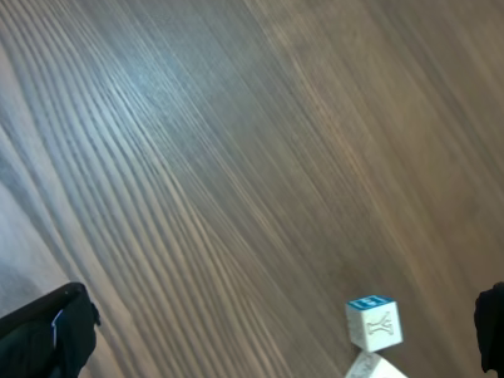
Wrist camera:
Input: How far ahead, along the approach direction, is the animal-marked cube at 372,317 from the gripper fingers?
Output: 14.5 centimeters
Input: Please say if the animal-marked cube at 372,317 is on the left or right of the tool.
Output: right
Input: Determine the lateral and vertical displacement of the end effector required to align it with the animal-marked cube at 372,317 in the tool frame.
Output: 6.0 centimeters right, 16.0 centimeters down
